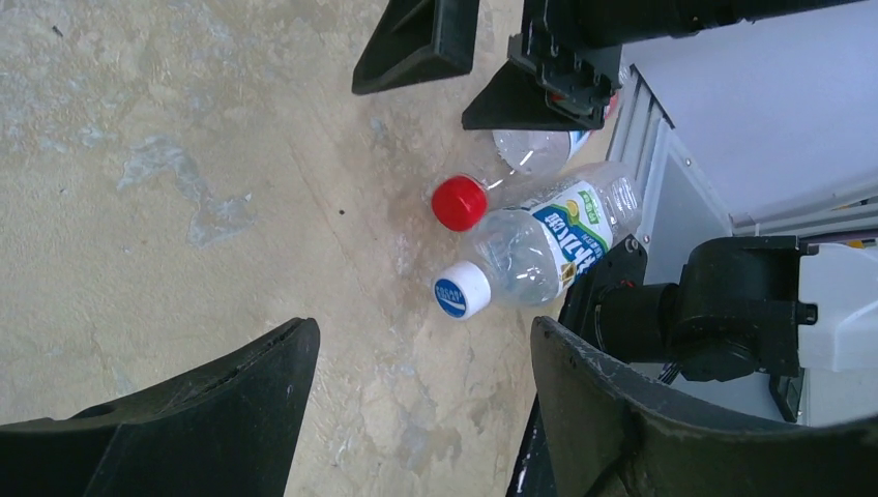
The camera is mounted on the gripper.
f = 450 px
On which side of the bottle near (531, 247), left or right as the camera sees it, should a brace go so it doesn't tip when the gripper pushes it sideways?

right

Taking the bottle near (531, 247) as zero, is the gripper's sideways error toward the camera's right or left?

left

